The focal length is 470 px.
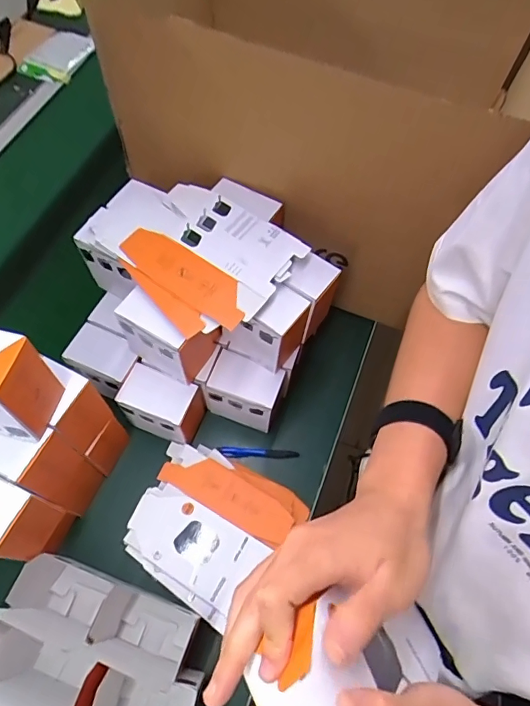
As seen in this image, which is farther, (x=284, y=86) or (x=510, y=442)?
(x=284, y=86)

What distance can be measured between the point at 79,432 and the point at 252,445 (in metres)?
0.261

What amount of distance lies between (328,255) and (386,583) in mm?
530

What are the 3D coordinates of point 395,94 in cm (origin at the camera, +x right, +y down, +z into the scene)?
(12.4, -24.6, 45.0)

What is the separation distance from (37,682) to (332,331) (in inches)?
24.35

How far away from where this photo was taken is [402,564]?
0.942 feet

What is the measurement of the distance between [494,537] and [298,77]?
1.511 feet

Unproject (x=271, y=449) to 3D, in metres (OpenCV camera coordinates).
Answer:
(0.010, 0.146, 0.716)

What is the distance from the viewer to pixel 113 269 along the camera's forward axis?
61.8 cm

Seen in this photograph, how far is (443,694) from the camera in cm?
26.3

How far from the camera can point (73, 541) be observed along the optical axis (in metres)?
0.651

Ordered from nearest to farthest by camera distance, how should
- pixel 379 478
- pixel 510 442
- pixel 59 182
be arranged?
pixel 510 442 → pixel 379 478 → pixel 59 182

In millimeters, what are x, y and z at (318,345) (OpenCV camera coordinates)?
(87, -11, 769)

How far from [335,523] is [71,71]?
1159mm

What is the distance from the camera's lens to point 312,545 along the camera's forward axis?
0.924 ft

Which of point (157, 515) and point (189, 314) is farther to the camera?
point (157, 515)

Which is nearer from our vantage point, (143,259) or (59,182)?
(143,259)

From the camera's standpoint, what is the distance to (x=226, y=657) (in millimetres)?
257

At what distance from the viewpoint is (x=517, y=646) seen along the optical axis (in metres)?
0.330

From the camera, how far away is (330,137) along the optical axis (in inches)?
22.16

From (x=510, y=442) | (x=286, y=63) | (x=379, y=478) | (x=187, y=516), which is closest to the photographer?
(x=510, y=442)

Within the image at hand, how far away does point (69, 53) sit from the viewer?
1048 mm

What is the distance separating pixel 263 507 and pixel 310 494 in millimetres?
89
